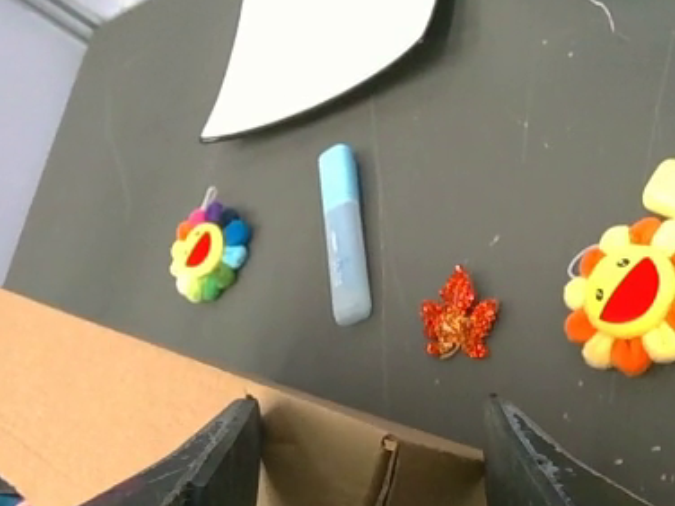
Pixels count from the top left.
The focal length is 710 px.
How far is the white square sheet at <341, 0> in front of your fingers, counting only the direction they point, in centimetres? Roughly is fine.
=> Still 40 cm.
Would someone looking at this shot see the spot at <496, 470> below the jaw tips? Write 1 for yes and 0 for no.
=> 1.
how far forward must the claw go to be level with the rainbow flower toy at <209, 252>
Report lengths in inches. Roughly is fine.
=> Approx. 11 in.
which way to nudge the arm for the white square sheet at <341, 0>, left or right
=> Going by the photo, left.
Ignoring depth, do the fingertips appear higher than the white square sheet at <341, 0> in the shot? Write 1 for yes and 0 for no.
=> 0.
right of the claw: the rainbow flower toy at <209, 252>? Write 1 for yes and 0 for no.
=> 0
